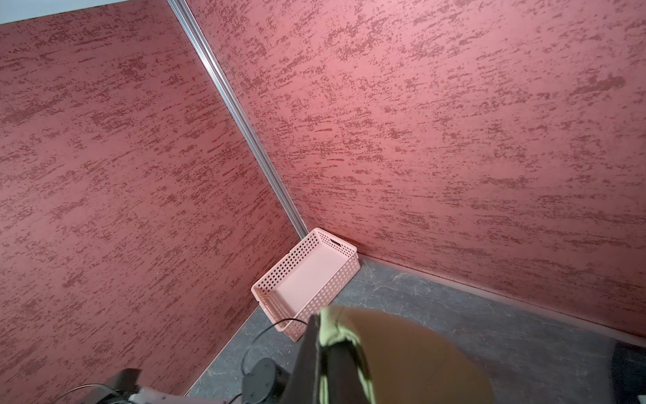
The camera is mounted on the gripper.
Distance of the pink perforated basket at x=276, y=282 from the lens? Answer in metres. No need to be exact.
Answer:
around 0.91 metres
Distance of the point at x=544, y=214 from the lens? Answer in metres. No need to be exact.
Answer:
around 0.42 metres
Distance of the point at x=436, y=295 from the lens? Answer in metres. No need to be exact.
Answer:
around 0.65 metres
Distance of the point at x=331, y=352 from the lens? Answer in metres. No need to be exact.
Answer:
around 0.07 metres
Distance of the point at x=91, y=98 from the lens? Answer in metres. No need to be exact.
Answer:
around 0.57 metres
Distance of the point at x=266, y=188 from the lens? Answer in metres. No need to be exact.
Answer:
around 0.94 metres
